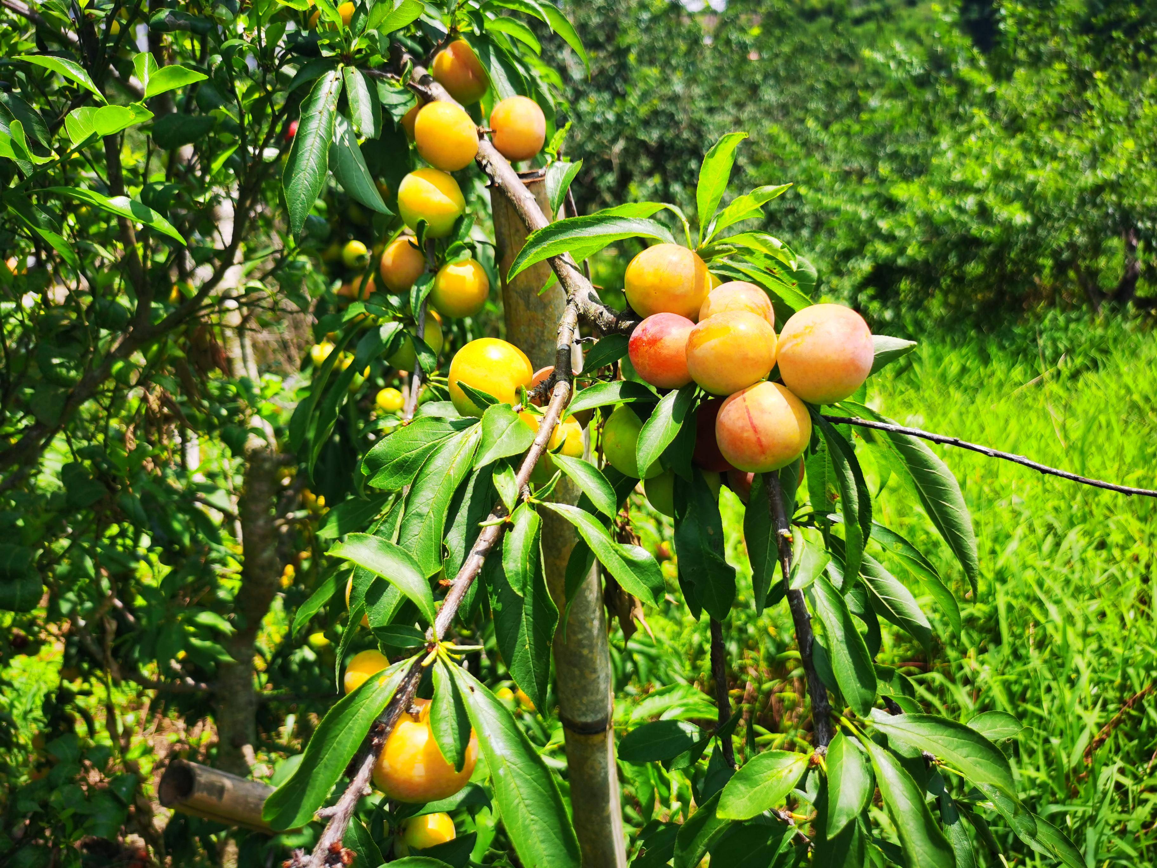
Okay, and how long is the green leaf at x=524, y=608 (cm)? 9.7 cm end to end.
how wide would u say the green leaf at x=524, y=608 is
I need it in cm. Somewhere near 3.0 cm.
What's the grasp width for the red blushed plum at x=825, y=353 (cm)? Close to 4.9 cm.
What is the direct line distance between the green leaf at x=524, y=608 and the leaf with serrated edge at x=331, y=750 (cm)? The distance is about 11.0 cm.
